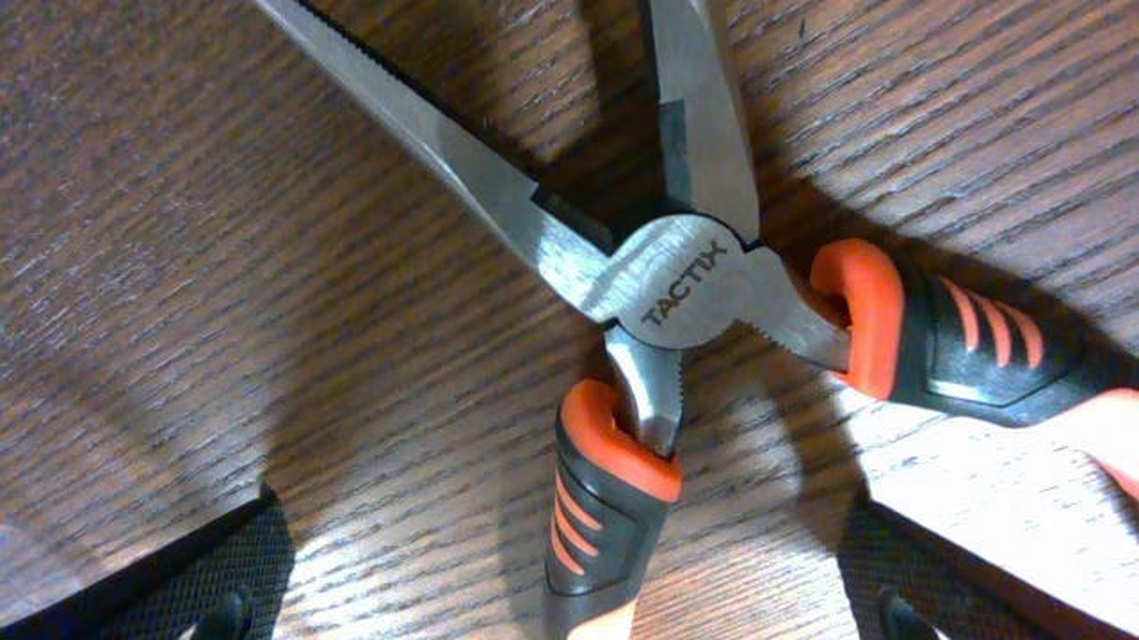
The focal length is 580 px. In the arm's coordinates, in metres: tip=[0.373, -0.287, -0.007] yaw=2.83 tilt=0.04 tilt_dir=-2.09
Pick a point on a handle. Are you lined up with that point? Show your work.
Handle: at (618, 486)
Spot straight below the gripper: (563, 529)
Error right in the image ≈ 0.007 m
Error up in the image ≈ 0.021 m
Image right, in the arm's axes = (cos(yaw), sin(yaw)) = (cos(2.83), sin(2.83)) = (-0.952, 0.307)
Image up, in the arm's axes = (-sin(yaw), cos(yaw)) = (-0.307, -0.952)
Move = error right * image right + error up * image up = 0.007 * (-0.952, 0.307) + 0.021 * (-0.307, -0.952) = (-0.013, -0.018) m
Target = tip + move = (0.373, -0.287) + (-0.013, -0.018) = (0.360, -0.305) m
Length of the move = sqrt((-0.013)^2 + (-0.018)^2) = 0.022 m
Lined up (within 0.02 m)? 0.022 >= 0.02, so no
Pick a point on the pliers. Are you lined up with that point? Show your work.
Pliers: at (928, 345)
Spot straight below the gripper: (563, 529)
Error right in the image ≈ 0.042 m
Error up in the image ≈ 0.041 m
Image right, in the arm's axes = (cos(yaw), sin(yaw)) = (cos(2.83), sin(2.83)) = (-0.952, 0.307)
Image up, in the arm's axes = (-sin(yaw), cos(yaw)) = (-0.307, -0.952)
Move = error right * image right + error up * image up = 0.042 * (-0.952, 0.307) + 0.041 * (-0.307, -0.952) = (-0.053, -0.026) m
Target = tip + move = (0.373, -0.287) + (-0.053, -0.026) = (0.320, -0.313) m
Length of the move = sqrt((-0.053)^2 + (-0.026)^2) = 0.059 m
Lined up (within 0.02 m)? 0.059 >= 0.02, so no
